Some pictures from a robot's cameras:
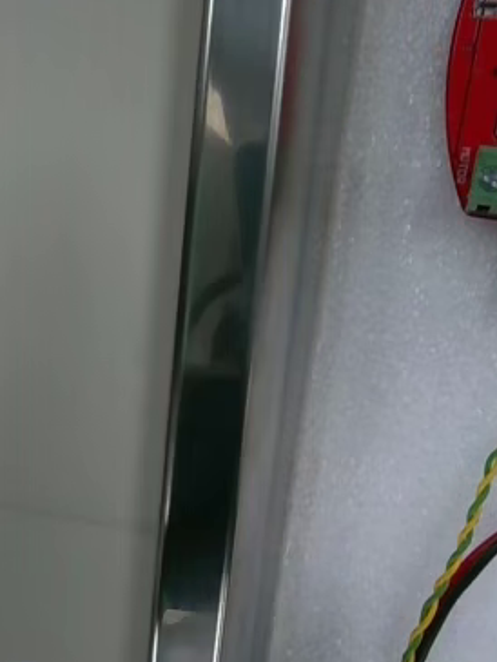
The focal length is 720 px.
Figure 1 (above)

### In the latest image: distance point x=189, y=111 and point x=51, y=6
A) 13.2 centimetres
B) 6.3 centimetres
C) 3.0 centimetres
C

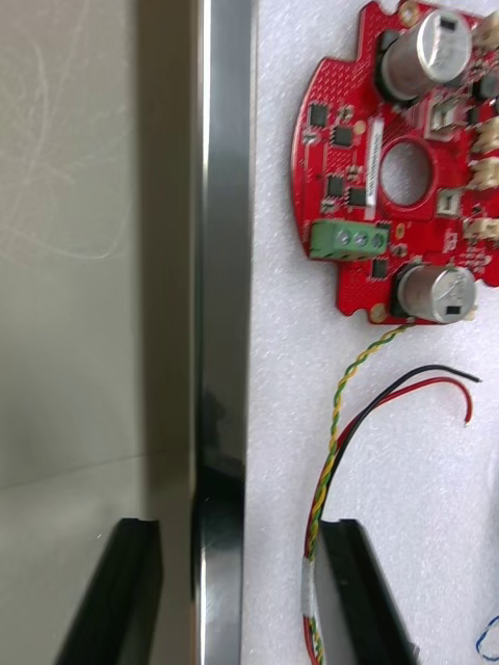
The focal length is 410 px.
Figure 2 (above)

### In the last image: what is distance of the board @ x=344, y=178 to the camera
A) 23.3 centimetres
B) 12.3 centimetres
B

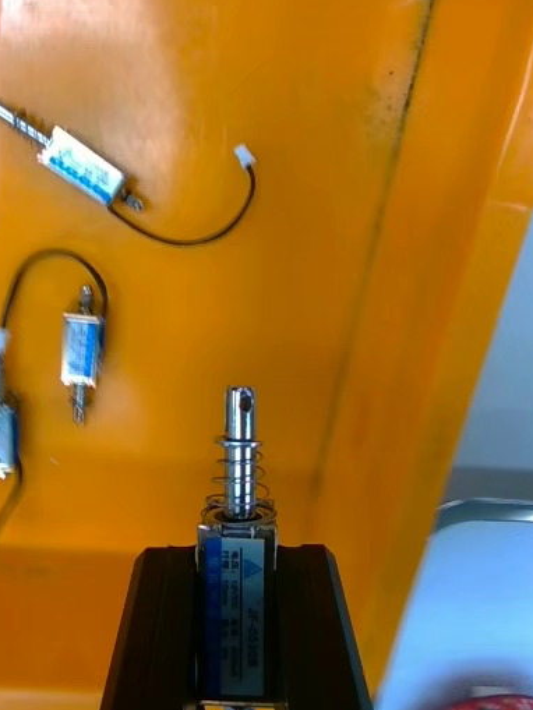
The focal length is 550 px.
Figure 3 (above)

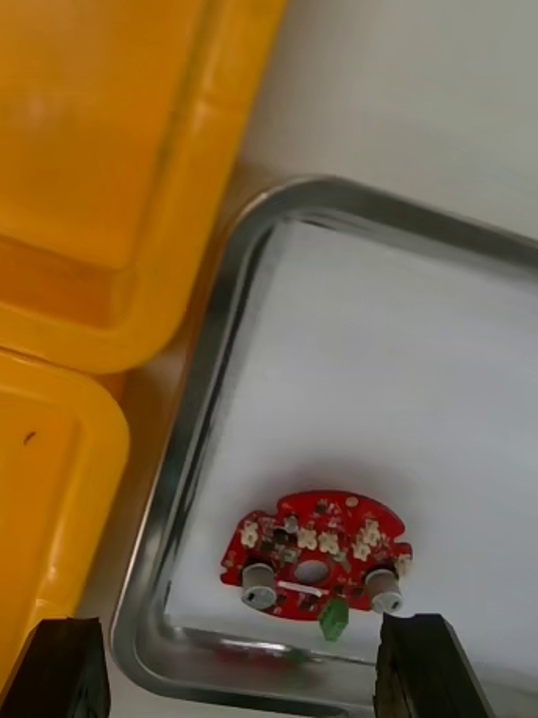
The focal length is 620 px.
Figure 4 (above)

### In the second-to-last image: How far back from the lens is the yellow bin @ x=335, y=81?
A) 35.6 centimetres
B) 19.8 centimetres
B

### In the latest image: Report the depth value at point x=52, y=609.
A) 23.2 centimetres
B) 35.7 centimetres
A

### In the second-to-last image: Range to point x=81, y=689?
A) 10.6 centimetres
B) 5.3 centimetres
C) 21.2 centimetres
C

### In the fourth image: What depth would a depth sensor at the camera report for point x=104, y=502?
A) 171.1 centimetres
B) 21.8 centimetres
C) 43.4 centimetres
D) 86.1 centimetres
B

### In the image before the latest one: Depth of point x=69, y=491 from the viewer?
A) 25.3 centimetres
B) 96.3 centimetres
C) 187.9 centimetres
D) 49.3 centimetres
A

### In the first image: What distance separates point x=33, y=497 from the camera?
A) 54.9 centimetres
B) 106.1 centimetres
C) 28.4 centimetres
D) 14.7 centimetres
D

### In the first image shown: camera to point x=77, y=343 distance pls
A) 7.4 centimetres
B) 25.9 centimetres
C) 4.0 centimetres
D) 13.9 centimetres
D

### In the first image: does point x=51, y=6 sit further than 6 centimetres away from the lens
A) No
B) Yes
B

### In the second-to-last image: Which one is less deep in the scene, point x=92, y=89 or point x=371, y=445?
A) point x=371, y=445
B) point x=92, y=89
B

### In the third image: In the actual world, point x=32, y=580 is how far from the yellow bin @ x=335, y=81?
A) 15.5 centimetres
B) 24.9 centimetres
B

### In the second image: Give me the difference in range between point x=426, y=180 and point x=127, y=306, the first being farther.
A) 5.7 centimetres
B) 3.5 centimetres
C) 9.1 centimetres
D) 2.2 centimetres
B

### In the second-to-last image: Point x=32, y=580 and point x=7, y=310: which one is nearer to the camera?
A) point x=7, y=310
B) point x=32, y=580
A

